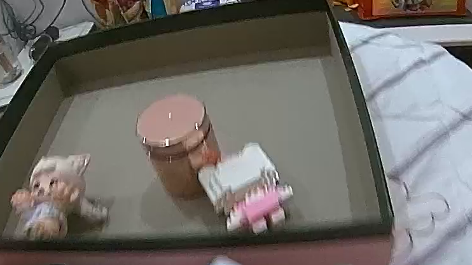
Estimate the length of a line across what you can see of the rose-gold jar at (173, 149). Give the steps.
Actual size ≈ 4.3 cm
Opposite edges: (150, 161), (213, 131)
Size in the image = √((213 − 150)² + (161 − 131)²) = 70 px
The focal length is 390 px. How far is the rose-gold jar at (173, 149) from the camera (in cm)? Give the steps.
Distance = focal length × actual size / size in the image = 390 × 4.3 / 70 = 24.0 cm
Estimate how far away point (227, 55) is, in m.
0.354
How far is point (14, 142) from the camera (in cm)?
32.0
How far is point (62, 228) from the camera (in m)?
0.246
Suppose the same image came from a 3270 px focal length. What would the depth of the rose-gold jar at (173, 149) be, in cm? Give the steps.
Distance = focal length × actual size / size in the image = 3270 × 4.3 / 70 = 200.9 cm
